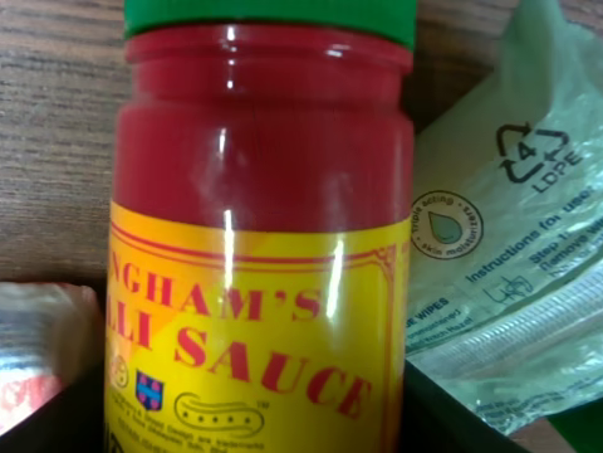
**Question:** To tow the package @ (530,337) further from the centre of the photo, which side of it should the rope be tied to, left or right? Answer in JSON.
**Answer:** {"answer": "right"}

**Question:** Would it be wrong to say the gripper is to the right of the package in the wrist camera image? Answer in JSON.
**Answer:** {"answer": "yes"}

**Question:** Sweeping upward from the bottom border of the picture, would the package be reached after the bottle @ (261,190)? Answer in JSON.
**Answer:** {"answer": "no"}

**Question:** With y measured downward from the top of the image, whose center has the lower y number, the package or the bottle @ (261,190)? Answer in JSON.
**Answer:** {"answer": "the bottle"}

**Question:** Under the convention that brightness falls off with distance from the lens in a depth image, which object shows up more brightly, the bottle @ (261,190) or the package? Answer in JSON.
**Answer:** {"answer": "the bottle"}

